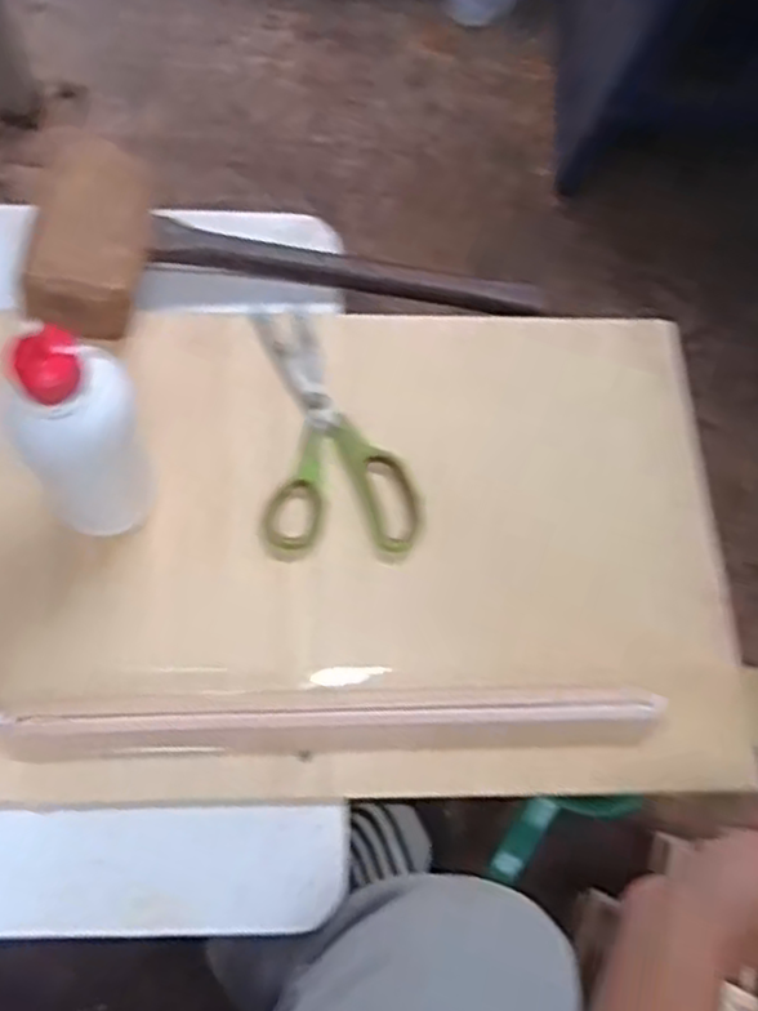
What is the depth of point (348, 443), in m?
0.611
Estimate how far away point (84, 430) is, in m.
0.480
